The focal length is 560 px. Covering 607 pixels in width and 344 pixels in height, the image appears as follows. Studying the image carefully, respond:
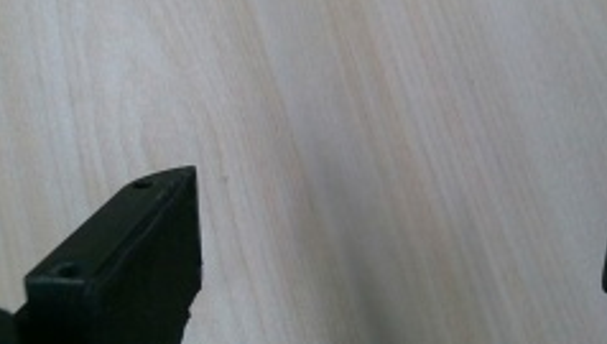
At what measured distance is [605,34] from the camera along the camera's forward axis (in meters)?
0.14

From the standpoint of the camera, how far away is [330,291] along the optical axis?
14.5 centimetres

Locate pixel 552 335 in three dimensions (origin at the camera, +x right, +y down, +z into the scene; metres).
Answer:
(0.064, 0.042, 0.138)

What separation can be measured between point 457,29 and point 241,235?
8.1 centimetres

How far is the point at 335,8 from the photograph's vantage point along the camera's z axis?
0.15m

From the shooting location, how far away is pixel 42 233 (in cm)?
15.5

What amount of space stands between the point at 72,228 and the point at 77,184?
12 millimetres

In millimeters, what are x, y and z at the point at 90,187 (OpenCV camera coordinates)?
(-57, 4, 154)

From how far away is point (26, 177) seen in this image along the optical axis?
0.513 feet

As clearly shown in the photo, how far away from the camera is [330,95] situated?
0.15 metres

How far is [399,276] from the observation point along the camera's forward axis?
0.470 ft

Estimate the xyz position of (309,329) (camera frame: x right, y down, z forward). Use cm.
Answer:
(0.2, 4.1, 14.5)

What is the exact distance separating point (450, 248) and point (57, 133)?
11.0 cm

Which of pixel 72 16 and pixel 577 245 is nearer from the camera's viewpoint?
pixel 577 245

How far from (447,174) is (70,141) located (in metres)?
0.10

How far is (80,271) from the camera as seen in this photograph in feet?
0.22

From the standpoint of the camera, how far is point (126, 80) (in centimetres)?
15.6

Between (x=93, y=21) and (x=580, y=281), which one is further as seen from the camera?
(x=93, y=21)

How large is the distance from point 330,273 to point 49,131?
8.6 cm

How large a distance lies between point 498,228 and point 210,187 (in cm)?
7.7
